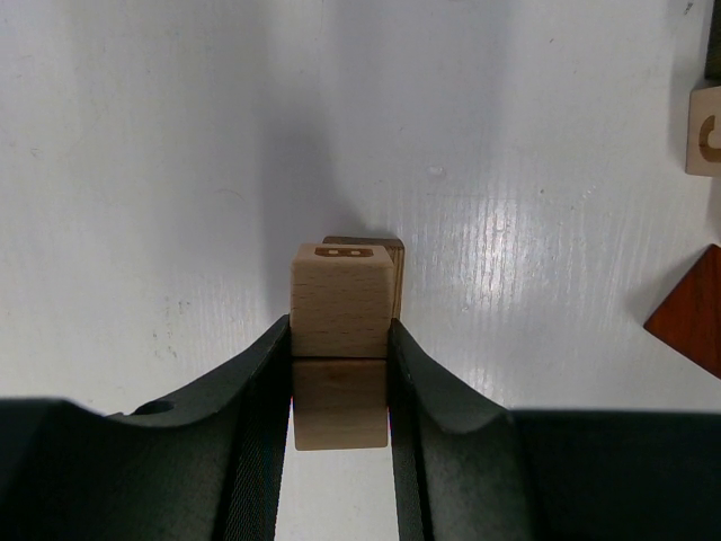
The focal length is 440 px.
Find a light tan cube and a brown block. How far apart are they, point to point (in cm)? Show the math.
Light tan cube: at (702, 132), depth ≈ 15.1 cm
Brown block: at (687, 320), depth ≈ 16.6 cm
Gap in the image plane ≈ 6.7 cm
Depth gap = 16.6 − 15.1 = 1.5 cm
Straight-line distance = √(gap in the image plane² + depth gap²) = √(6.7² + 1.5²) = 6.9 cm
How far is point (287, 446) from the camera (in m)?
0.196
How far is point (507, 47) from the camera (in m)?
0.150
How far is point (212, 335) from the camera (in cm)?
18.1
